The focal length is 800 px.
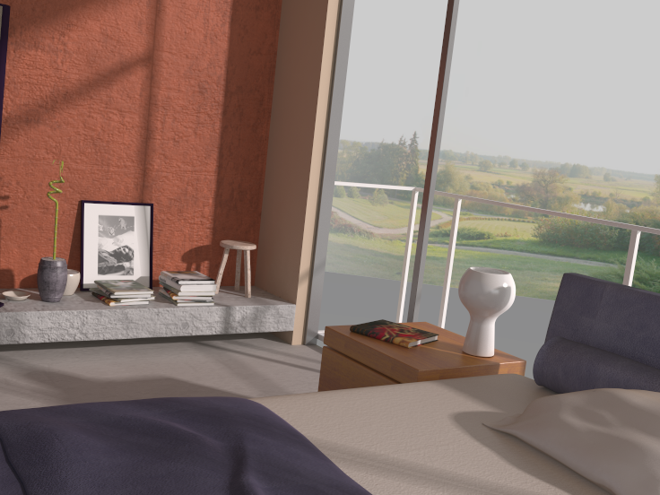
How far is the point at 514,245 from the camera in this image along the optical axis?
2170cm

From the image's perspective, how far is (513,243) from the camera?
21.7m

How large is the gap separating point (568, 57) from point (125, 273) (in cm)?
1837

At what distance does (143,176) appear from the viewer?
5.04m

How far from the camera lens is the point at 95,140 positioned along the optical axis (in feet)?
15.9

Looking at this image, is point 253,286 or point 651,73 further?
point 651,73

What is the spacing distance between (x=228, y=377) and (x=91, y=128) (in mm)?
1741

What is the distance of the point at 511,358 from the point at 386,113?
18892 millimetres

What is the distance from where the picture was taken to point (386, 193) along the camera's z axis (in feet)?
71.8

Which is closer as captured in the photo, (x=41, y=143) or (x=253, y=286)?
(x=41, y=143)

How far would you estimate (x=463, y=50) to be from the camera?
69.6ft

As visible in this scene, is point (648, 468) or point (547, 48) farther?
point (547, 48)

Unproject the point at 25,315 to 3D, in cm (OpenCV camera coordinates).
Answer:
(-162, 36, 421)

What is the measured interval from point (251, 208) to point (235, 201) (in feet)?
0.45

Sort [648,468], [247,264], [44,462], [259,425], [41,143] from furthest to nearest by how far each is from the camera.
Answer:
1. [247,264]
2. [41,143]
3. [259,425]
4. [648,468]
5. [44,462]

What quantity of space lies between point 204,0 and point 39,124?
4.31 ft

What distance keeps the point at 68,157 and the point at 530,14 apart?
724 inches

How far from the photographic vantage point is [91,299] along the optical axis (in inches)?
184

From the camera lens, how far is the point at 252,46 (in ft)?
17.4

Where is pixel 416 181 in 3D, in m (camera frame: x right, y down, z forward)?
(2.36, -1.80, 21.77)

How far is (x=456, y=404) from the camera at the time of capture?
251cm

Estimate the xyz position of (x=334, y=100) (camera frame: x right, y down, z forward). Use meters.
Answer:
(0.02, -0.92, 5.01)

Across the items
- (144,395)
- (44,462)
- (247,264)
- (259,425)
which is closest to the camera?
(44,462)
